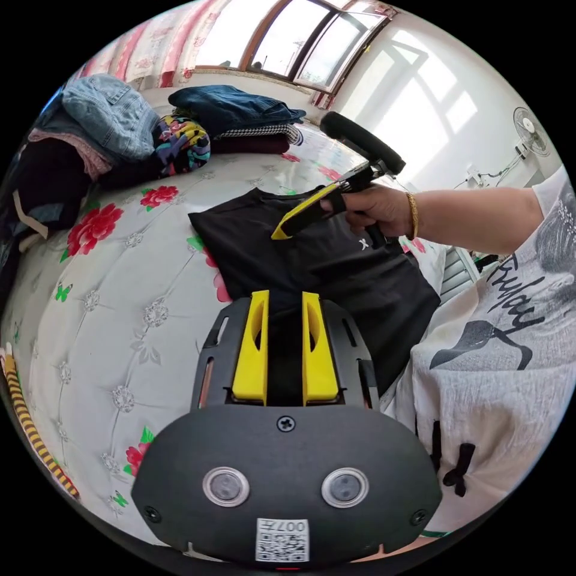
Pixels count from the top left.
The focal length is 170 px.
Operator: For this image, determine the depth of the spot at pixel [215, 384]. (Unit: millimetres) Just the number.
Robot: 61
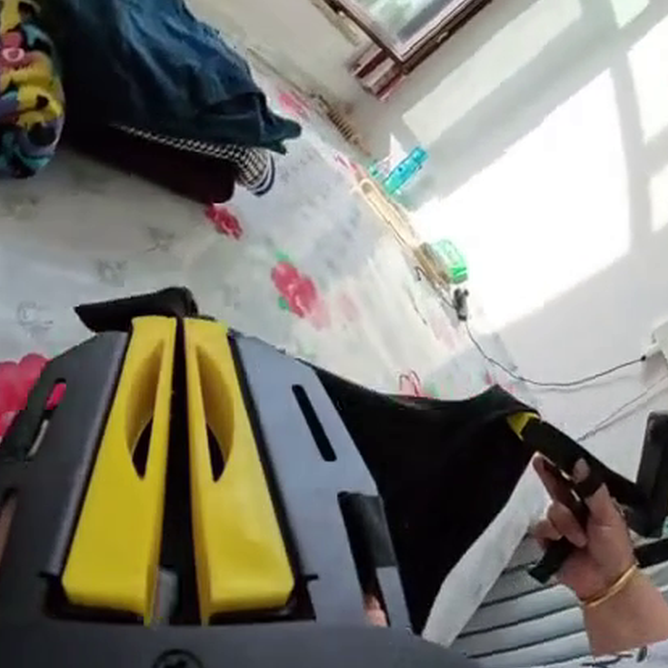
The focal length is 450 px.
Operator: For this image, determine the depth of the spot at pixel [502, 8]. (Unit: millimetres) Just the number.
Robot: 1674
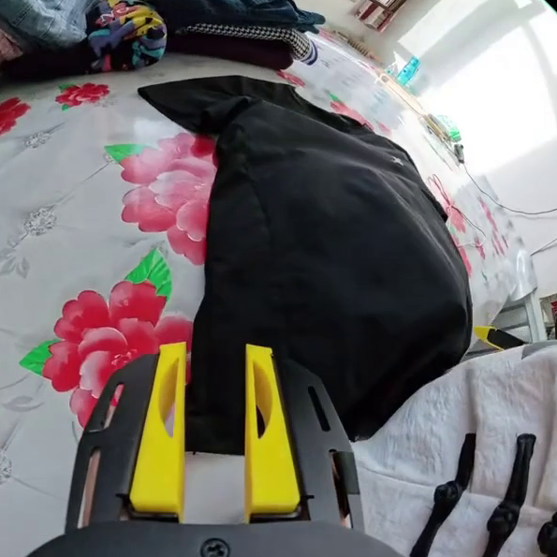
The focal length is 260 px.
Operator: For this image, determine the depth of the spot at pixel [210, 280]. (Unit: millimetres) Just the number.
Robot: 246
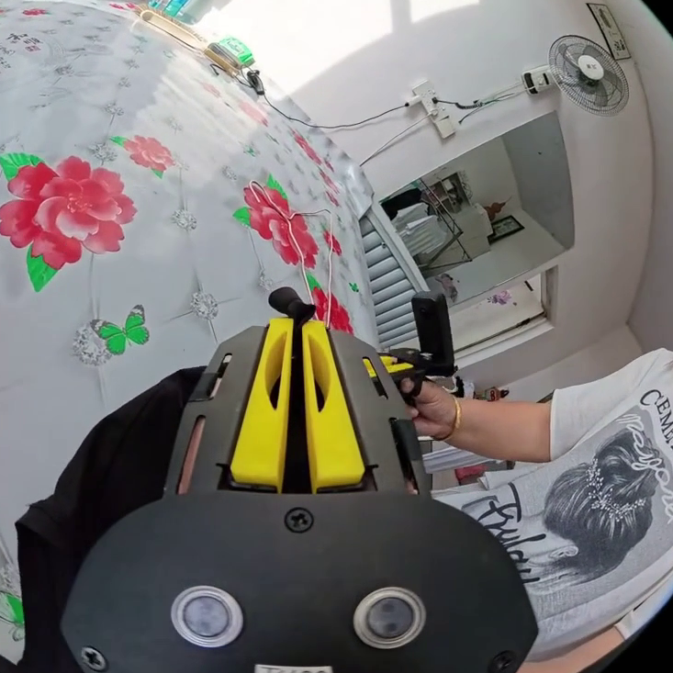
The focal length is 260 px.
Operator: For this image, determine the depth of the spot at pixel [123, 140]. (Unit: millimetres) Just the number.
Robot: 196
